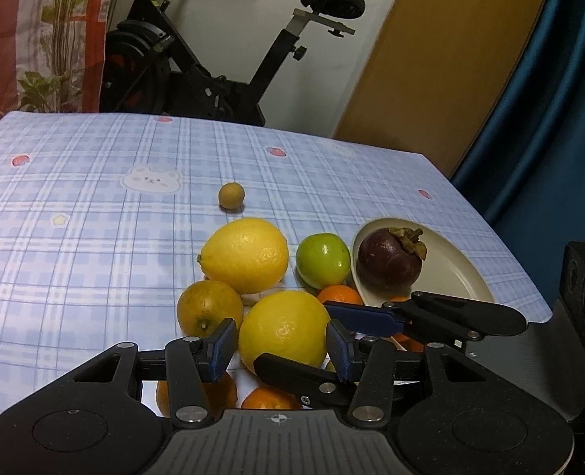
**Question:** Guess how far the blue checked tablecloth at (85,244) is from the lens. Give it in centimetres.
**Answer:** That's 20.0 cm.

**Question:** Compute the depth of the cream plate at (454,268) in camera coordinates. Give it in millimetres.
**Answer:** Around 320 mm.

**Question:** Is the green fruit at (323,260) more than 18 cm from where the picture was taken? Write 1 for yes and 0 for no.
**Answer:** 1

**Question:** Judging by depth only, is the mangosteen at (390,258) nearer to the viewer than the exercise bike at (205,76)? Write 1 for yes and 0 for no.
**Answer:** 1

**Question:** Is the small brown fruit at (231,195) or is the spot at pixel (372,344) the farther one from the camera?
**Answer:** It would be the small brown fruit at (231,195).

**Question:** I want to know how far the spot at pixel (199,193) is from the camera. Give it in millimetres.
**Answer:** Approximately 290 mm.

